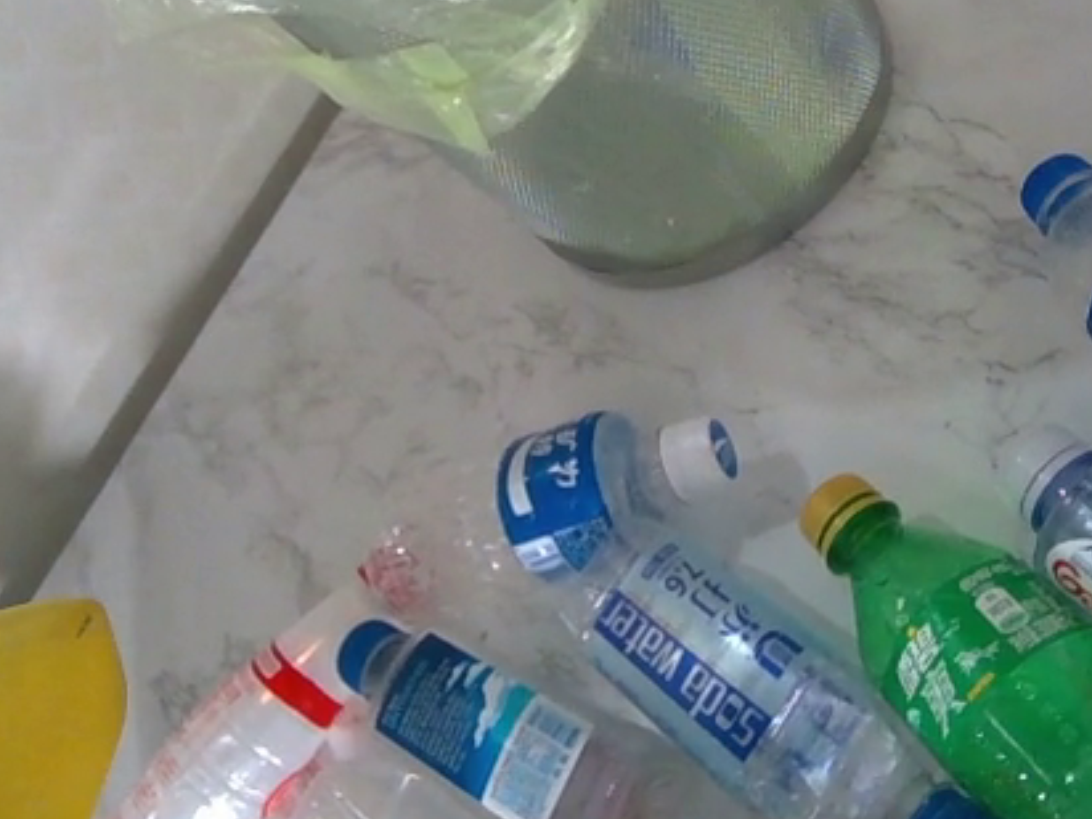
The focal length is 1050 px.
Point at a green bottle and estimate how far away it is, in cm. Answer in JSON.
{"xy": [995, 671], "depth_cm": 28.8}
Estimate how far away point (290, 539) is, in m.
0.566
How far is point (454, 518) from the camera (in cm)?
48.8
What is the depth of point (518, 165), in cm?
44.0
